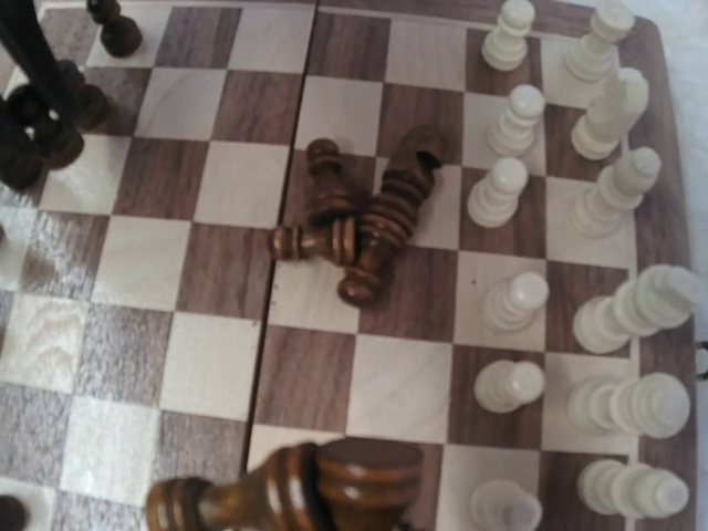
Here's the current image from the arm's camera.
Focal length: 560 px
> Please give distance of the surface at (142, 396) from the surface at (582, 189). Measure in mm.
162 mm
> The surface at (582, 189) — depth (mm)?
188 mm
> Under 120 mm from the camera, the surface at (127, 280)?
No
